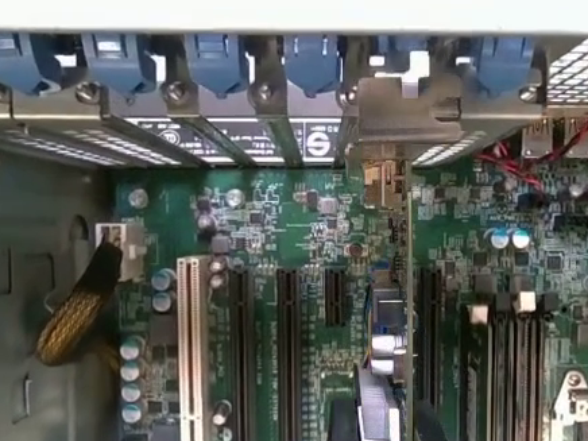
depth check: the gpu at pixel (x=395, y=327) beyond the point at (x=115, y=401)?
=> Nope
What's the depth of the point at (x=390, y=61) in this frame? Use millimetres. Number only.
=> 122
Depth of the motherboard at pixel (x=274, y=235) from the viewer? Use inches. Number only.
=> 9.2
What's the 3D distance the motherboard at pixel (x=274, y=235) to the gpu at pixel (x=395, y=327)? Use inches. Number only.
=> 4.0
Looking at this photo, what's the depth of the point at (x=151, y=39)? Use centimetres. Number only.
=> 12.0
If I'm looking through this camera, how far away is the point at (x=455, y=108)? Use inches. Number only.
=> 4.8
